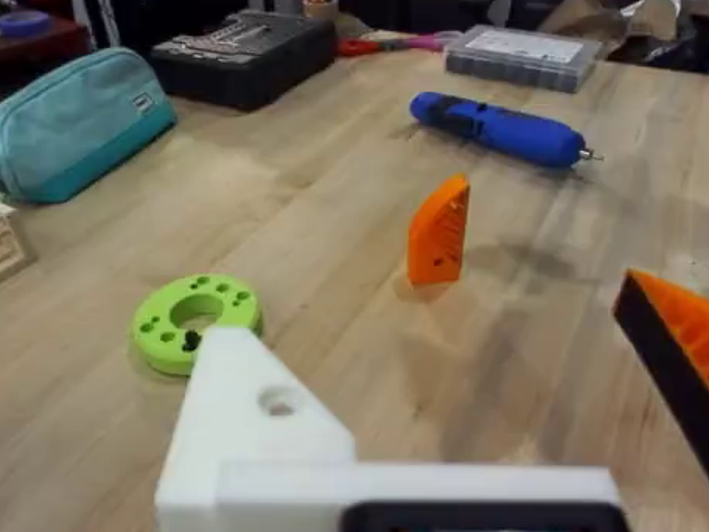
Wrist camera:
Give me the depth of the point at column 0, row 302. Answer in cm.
It's about 44.8 centimeters away.

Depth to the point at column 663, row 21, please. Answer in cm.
I'd say 139.0 centimeters.

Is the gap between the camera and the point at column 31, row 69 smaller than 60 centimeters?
No

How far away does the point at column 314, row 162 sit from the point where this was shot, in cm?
Around 61.8 centimeters.

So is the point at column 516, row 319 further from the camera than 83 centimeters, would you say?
No

